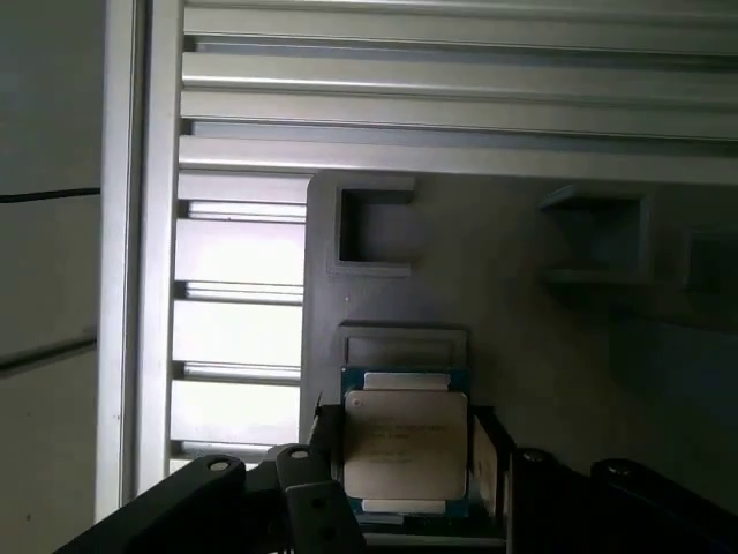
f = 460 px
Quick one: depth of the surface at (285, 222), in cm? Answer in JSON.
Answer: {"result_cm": 22.1}
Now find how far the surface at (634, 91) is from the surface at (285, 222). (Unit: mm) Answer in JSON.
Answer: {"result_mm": 178}
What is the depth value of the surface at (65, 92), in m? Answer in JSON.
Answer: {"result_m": 1.060}
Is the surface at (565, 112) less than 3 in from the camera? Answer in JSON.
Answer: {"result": false}
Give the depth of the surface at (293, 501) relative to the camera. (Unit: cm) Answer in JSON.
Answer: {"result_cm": 9.2}
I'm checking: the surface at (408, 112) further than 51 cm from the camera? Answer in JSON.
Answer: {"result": false}
